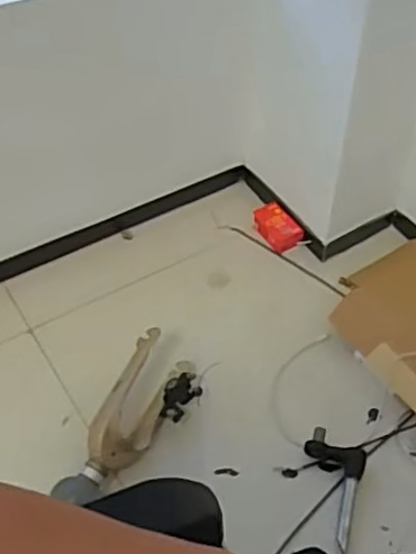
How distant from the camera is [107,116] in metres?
1.292

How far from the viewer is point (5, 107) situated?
1.134 m

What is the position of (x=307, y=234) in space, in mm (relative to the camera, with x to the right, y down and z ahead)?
(211, -90, 1432)

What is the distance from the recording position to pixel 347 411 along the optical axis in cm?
119.0

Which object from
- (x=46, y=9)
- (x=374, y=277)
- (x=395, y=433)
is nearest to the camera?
(x=46, y=9)

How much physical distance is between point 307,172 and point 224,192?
205 millimetres

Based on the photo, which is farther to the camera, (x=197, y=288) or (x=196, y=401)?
(x=197, y=288)

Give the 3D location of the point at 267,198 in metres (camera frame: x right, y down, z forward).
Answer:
(0.132, -0.175, 1.504)

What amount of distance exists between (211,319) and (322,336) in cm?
21.7

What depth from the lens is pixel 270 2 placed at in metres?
1.255

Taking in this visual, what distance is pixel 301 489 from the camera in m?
1.127

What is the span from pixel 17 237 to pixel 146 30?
45.9 centimetres

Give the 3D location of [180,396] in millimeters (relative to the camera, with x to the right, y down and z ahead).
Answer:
(-44, 200, 1180)

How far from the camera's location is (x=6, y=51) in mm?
1064

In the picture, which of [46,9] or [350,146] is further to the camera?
[350,146]

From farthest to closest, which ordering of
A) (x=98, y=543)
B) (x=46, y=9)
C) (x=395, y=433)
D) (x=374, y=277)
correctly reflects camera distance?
(x=374, y=277) → (x=395, y=433) → (x=46, y=9) → (x=98, y=543)

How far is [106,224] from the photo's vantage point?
4.768ft

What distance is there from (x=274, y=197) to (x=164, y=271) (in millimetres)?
292

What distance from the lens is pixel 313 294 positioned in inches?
53.85

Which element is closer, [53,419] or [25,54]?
[25,54]

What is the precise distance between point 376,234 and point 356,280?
0.193m

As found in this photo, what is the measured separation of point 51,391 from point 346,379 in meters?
0.525

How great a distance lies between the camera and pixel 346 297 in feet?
4.333
